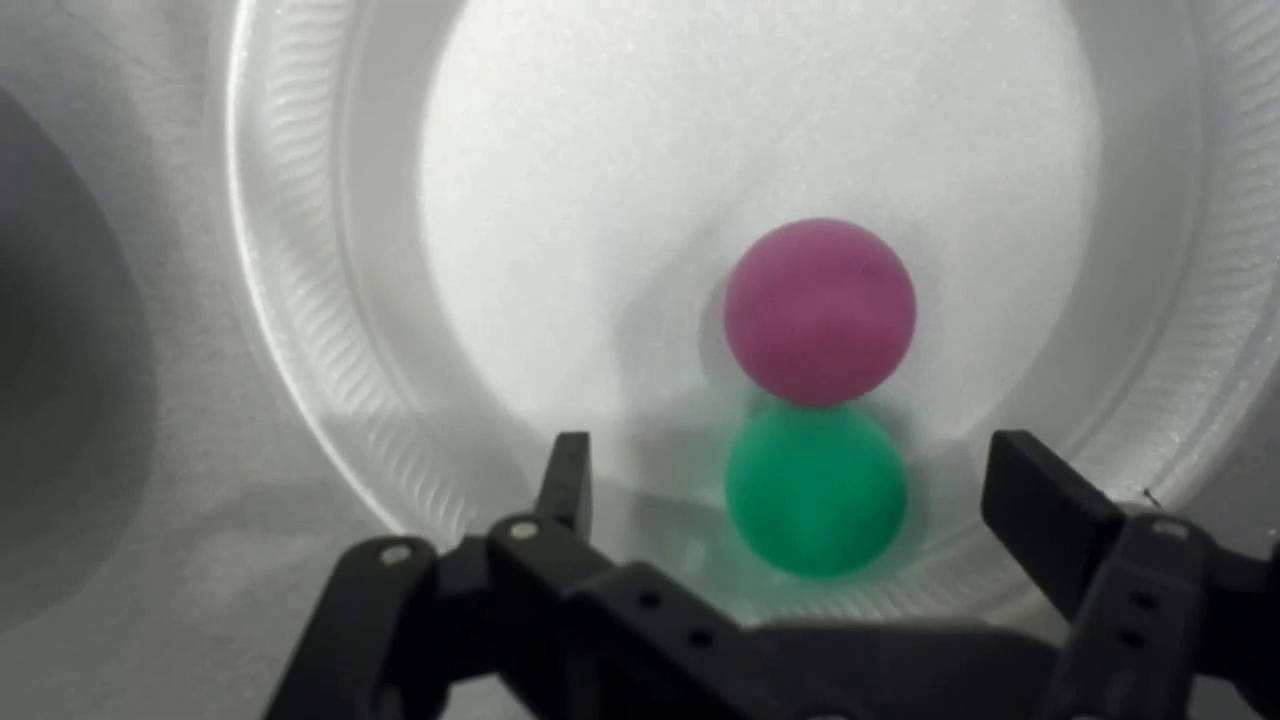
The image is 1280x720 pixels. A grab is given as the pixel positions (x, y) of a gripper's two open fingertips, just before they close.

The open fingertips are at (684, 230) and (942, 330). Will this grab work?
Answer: Yes

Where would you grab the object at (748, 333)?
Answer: [[631, 277], [983, 324]]

